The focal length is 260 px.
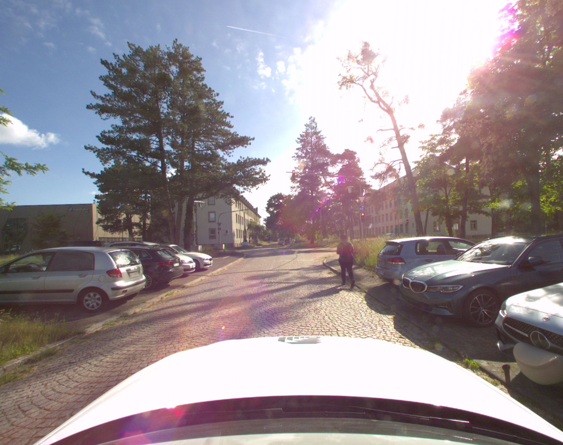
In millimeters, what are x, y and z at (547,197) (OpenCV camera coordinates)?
(21177, -2001, 19694)

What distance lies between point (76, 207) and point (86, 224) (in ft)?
13.4

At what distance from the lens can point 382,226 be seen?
76015 mm

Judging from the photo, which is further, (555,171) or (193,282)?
(555,171)

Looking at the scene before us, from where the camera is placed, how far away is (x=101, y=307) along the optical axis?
20.5ft

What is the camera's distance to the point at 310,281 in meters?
9.28

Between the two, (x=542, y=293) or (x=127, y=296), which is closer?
(x=542, y=293)

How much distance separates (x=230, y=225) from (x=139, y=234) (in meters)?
16.7

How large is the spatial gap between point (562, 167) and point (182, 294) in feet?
79.1

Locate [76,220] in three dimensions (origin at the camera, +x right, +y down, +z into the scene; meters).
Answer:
(-41.71, -0.31, 55.91)

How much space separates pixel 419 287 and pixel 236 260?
17719 millimetres

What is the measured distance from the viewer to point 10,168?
27.2 ft

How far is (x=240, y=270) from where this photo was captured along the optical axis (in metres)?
13.9

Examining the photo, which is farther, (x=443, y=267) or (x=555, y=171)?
(x=555, y=171)

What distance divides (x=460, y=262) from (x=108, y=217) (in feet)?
190

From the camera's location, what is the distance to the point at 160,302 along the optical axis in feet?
23.9

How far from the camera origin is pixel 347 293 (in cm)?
714

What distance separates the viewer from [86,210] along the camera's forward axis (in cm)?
5600

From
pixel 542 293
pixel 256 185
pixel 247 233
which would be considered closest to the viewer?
pixel 542 293

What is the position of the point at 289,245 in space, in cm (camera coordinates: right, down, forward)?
(165, 446, 5114)

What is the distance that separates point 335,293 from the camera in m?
7.12

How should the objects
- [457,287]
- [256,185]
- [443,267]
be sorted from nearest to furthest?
[457,287] → [443,267] → [256,185]

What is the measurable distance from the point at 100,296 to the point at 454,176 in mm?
32736
